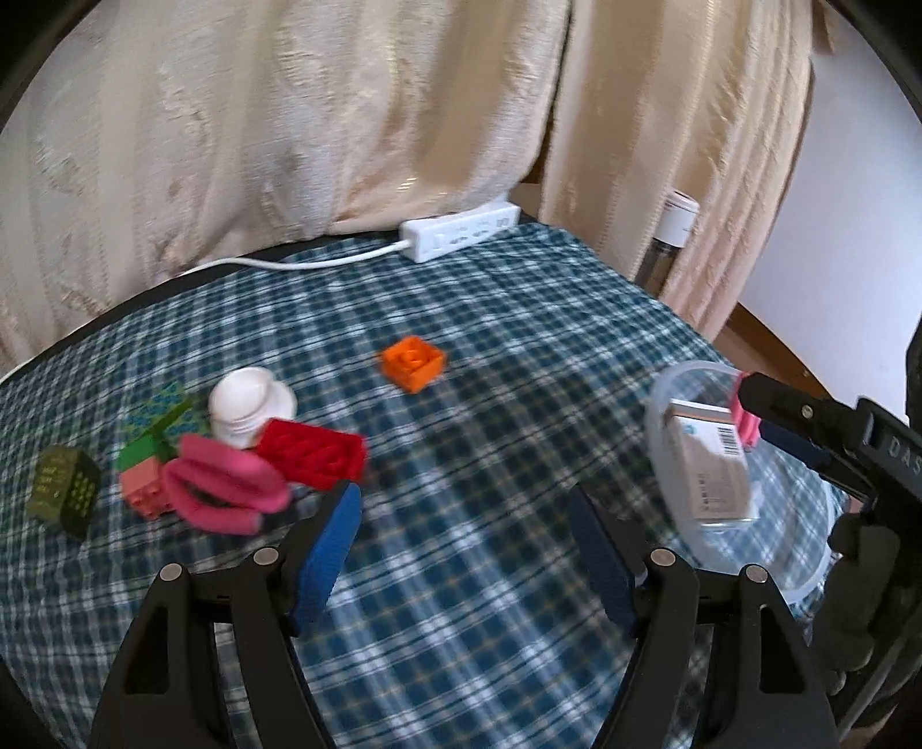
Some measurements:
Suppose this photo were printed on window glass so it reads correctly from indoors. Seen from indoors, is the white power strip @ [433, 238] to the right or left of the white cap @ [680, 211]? Left.
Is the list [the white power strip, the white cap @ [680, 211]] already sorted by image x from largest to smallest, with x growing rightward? No.
